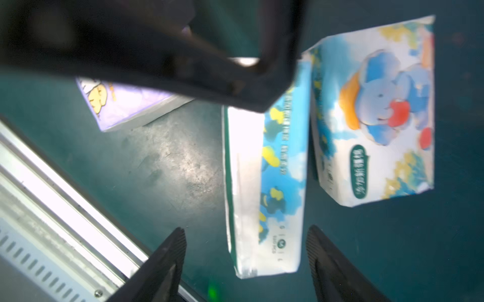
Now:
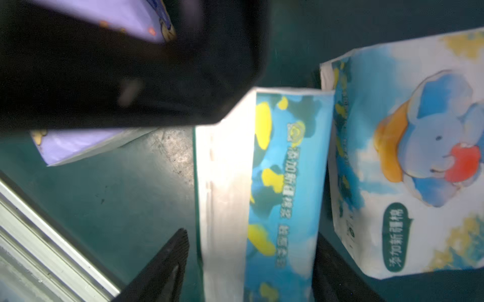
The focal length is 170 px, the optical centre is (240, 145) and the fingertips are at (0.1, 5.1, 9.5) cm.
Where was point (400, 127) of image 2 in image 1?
[355, 90]
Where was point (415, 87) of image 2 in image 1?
[362, 61]
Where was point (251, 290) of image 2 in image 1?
[265, 194]
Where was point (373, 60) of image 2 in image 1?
[334, 44]
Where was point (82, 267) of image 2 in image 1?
[111, 233]
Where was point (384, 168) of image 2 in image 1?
[347, 120]
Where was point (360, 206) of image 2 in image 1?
[334, 152]
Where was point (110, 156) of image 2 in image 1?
[135, 133]
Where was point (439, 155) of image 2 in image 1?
[382, 107]
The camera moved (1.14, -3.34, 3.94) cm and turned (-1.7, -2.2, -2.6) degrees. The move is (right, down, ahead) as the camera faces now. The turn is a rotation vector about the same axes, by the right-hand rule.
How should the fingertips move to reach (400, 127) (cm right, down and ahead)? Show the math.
Match in image 1: (355, 90)
Lens distortion: small, but non-square pixels can throw off triangulation
Depth by eye ≈ 9.6 cm
Right of the camera = (x − centre x) × depth ÷ focal length = (400 − 240) × 9.6 ÷ 170 = 9.0 cm
Down from the camera = (y − centre y) × depth ÷ focal length = (127 − 145) × 9.6 ÷ 170 = -1.0 cm
From the fingertips = (right, down, depth) − fingertips = (9.0, -1.0, 9.6) − (0.1, 5.1, 9.5) = (8.9, -6.1, 0.1) cm
Between the fingers? no
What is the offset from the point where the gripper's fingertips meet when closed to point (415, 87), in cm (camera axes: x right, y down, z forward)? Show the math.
Match in image 1: (362, 61)
Lens distortion: small
Without the rotation = (362, 61) rotated by (1.7, 2.2, 2.6) degrees = (378, 58)
Disparity in x = 378 − 415 = -37 px
Pixels from centre = 378 − 240 = 138 px
Depth = (focal length × move right − pixels from centre × move ahead) ÷ disparity = (170 × 1.14 − 138 × 3.94) ÷ (-37) = (193.8 − 543.72) ÷ (-37) = -349.92 ÷ (-37) = 9.5 cm
Right of the camera ≈ 9.8 cm
Down from the camera ≈ -3.0 cm
From the fingertips = (right, down, depth) − fingertips = (9.8, -3.0, 9.5) − (0.1, 5.1, 9.5) = (9.7, -8.1, 0.0) cm
Between the fingers? no
